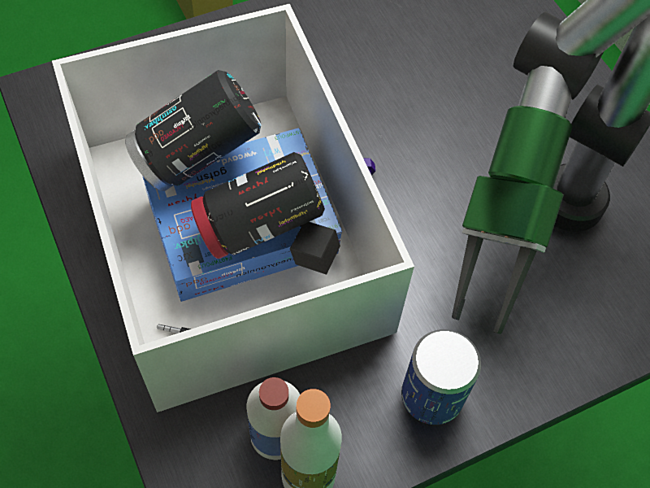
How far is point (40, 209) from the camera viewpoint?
86.95 inches

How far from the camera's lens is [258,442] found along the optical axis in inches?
36.02

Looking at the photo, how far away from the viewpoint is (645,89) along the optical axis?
90.9 centimetres

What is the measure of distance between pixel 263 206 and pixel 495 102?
0.457 metres

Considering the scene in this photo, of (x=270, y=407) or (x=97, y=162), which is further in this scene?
(x=97, y=162)

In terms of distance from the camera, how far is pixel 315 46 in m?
1.267

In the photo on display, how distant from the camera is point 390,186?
3.757ft

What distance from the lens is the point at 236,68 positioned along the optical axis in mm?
1129

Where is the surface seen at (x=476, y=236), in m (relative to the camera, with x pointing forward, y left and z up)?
(0.953, -0.170, 0.009)

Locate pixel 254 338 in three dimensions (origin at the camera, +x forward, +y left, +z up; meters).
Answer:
(0.901, 0.075, -0.100)

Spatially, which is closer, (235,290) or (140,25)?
(235,290)

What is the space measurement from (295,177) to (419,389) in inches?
10.51

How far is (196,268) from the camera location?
99.8 centimetres

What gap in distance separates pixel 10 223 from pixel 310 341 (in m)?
1.467

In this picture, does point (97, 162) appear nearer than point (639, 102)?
No

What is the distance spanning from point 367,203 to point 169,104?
0.845ft

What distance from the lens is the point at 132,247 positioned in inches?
42.55

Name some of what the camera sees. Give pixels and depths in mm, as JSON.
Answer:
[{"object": "jar", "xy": [192, 131], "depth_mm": 962}]
